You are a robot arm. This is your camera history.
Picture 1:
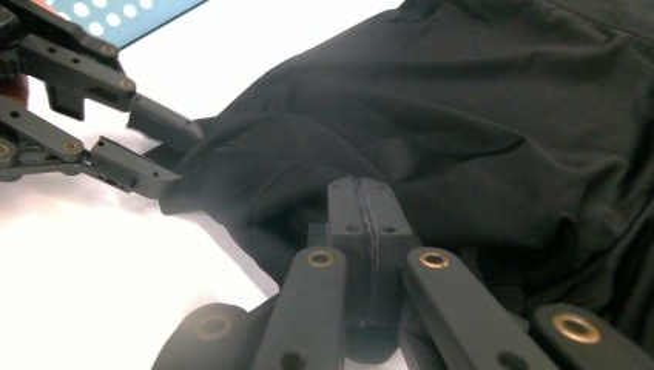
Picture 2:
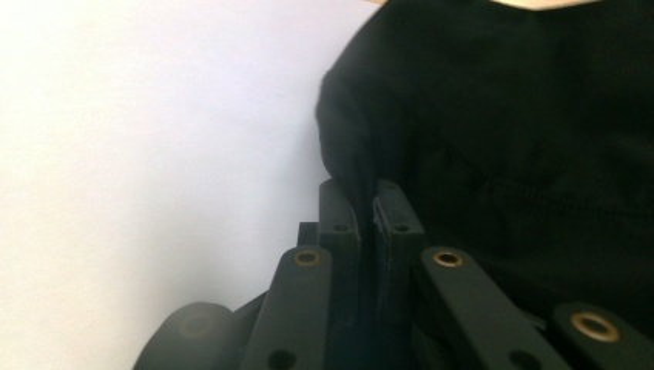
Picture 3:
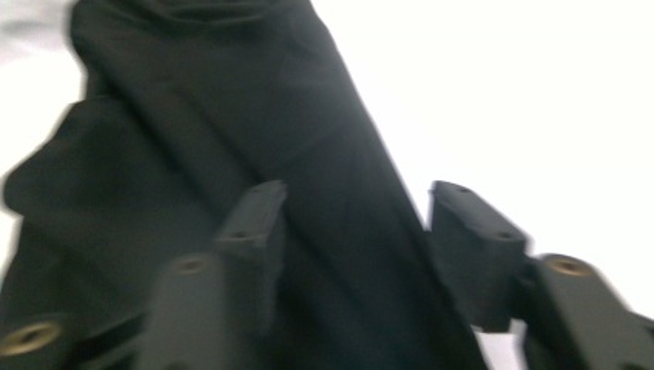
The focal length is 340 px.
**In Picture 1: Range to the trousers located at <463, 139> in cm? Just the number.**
14.8

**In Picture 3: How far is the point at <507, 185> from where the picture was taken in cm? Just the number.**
15.9

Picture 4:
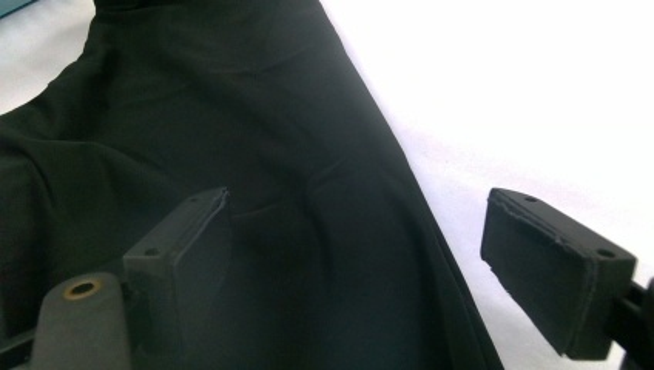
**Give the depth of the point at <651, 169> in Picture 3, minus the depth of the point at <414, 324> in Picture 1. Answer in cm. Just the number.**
8.7

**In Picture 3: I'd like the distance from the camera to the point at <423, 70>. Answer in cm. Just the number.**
20.7

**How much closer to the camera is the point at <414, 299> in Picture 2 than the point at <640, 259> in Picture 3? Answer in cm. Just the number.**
5.9

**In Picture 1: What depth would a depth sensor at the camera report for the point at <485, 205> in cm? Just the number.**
11.9

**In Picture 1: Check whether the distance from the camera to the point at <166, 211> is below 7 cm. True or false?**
false

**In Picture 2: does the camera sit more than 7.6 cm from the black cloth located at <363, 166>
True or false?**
true

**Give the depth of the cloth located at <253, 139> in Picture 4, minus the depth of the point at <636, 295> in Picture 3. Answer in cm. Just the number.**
6.2

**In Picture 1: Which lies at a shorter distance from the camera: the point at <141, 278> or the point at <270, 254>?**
point at <270, 254>

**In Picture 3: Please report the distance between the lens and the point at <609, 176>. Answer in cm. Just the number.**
15.7

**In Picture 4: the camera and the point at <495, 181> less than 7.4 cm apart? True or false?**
false

